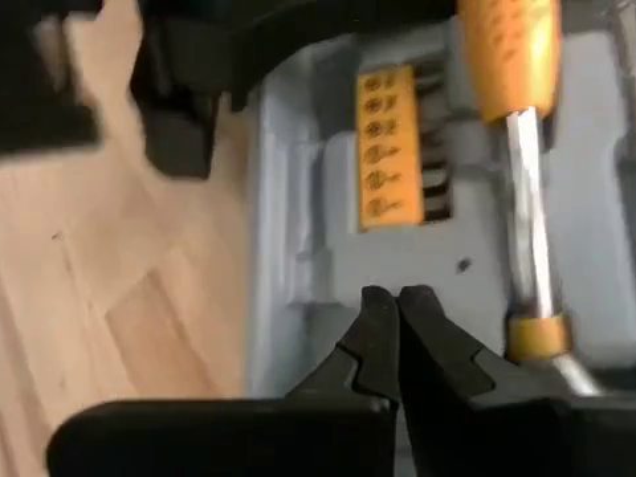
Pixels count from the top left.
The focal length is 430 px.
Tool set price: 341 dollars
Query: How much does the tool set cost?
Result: 341 dollars
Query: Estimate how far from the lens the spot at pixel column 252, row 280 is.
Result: approximately 0.131 meters
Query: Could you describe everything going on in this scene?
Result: A grey molded plastic tray sits on a wooden surface, holding an orange-yellow strip with rows of dark symbols and a tool with an orange handle and a shiny metal shaft. Black gripper parts reach in from the top and bottom of the view. The picture is somewhat blurry.
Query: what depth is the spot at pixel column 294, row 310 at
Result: approximately 0.131 meters
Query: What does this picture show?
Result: It shows a black gripper over a grey plastic tool tray that holds an orange-handled tool and an orange-yellow strip, on a wooden surface.
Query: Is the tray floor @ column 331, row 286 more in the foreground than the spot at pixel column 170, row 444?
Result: no
